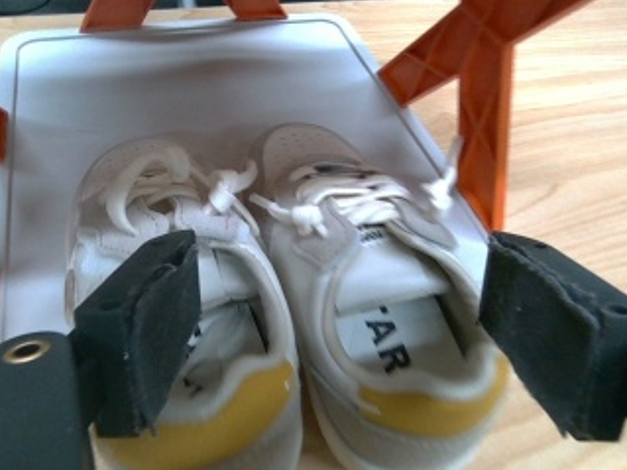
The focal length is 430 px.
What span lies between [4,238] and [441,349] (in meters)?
0.190

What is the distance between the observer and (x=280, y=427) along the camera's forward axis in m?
0.089

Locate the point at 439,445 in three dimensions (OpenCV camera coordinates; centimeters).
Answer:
(3.3, 5.6, 11.3)

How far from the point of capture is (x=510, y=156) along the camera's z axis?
282 mm

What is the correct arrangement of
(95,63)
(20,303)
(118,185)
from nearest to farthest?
(118,185)
(20,303)
(95,63)

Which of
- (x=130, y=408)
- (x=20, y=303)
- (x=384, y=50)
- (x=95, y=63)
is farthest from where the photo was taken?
(x=384, y=50)

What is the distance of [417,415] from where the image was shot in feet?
0.365

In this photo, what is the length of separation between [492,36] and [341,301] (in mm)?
148

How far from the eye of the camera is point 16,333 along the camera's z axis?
0.166 metres

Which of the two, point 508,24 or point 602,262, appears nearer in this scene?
point 508,24

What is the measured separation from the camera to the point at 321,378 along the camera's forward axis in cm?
11.8

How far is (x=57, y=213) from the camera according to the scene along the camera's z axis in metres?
0.201

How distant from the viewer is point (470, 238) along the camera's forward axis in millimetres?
223

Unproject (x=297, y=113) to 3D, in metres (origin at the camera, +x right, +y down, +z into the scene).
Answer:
(-0.010, -0.076, 0.265)

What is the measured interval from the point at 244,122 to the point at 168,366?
199 mm

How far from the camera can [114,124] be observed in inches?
9.45

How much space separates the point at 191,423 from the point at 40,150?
0.666 ft

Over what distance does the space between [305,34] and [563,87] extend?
20.7cm

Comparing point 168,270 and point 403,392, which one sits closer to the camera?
point 168,270

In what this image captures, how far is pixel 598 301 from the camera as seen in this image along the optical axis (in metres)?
0.070

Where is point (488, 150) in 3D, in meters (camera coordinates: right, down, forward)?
(0.087, -0.042, 0.213)

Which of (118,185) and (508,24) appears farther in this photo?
(508,24)

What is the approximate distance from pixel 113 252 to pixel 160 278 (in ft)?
0.180
